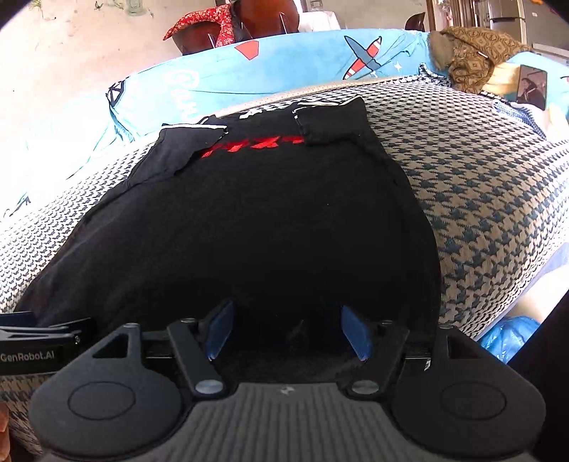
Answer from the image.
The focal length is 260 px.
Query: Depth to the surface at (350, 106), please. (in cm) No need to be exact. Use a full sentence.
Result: Measured from the camera, the surface at (350, 106) is 37 cm away.
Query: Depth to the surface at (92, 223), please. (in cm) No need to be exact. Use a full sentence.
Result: Measured from the camera, the surface at (92, 223) is 28 cm away.
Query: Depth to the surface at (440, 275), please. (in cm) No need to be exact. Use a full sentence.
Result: Measured from the camera, the surface at (440, 275) is 16 cm away.
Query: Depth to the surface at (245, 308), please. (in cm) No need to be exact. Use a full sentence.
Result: Measured from the camera, the surface at (245, 308) is 16 cm away.
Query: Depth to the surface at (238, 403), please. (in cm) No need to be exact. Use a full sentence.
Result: Measured from the camera, the surface at (238, 403) is 5 cm away.
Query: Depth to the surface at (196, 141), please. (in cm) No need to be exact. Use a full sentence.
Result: Measured from the camera, the surface at (196, 141) is 37 cm away.
